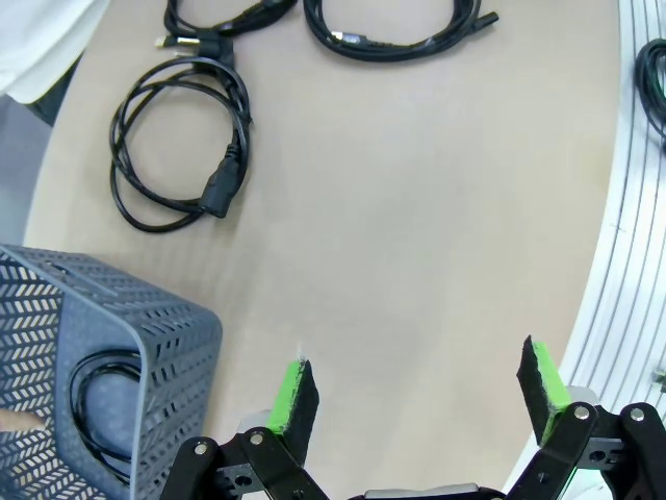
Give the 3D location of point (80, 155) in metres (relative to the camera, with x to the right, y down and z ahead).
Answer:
(-0.285, -0.113, 0.348)

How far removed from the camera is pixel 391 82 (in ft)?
0.982

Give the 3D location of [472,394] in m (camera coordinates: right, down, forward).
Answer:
(0.116, 0.115, 0.286)

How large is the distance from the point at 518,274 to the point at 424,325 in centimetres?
8.9

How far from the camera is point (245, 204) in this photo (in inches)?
12.45

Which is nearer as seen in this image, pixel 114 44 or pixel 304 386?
pixel 304 386

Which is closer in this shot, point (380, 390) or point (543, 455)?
point (543, 455)

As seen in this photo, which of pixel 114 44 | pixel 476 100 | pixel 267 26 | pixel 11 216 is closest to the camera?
pixel 476 100

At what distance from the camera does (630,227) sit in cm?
38.8

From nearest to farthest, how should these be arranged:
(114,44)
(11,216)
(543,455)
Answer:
(543,455)
(114,44)
(11,216)

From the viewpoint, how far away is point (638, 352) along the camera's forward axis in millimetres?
385

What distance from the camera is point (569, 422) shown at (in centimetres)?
7.6

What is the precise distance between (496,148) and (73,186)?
0.433m

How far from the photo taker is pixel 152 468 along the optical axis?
0.714ft

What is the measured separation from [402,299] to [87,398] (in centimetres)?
35.4

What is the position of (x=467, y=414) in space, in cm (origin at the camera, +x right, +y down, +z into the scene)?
(11.3, 13.3, 28.6)

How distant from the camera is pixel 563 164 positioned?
0.910 ft

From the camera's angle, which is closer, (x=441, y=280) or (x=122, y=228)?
(x=441, y=280)

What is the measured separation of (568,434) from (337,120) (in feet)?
0.942

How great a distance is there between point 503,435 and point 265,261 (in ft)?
0.841

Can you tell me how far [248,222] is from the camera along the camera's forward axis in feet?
1.035

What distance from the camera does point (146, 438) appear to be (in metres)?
0.201

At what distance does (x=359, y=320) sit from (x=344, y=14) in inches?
11.02
